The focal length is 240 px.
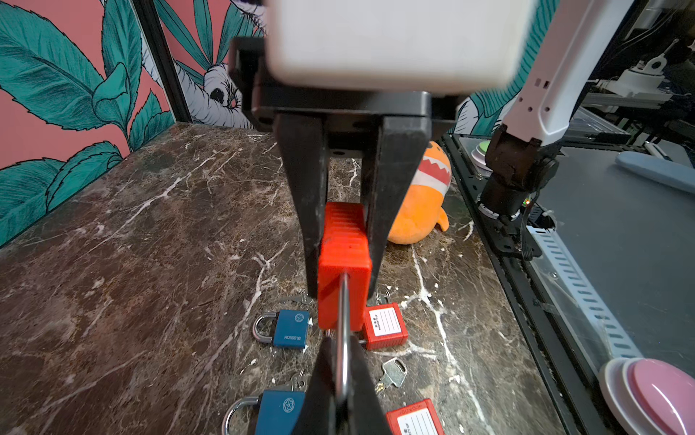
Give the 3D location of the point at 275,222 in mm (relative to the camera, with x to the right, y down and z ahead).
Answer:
(-108, 20, 408)

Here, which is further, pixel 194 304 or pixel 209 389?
pixel 194 304

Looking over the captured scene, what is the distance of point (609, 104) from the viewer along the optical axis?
2.971 ft

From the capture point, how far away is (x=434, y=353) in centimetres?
27.3

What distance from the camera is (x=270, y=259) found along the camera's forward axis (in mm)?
354

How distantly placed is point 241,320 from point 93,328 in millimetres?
161

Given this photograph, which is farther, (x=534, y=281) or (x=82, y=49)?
(x=82, y=49)

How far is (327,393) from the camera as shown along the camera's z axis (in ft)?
0.22

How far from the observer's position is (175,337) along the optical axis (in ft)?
0.89

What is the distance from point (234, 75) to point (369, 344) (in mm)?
259

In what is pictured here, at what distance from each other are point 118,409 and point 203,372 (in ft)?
0.23

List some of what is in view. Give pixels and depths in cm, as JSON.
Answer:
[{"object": "loose silver key", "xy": [393, 372], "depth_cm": 25.6}]

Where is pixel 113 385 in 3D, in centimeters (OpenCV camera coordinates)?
(-22.1, 16.1, 23.7)

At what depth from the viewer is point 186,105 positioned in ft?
2.31

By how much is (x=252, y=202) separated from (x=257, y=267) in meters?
0.14

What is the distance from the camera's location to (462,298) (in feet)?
1.06

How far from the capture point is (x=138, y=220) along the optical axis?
0.40m
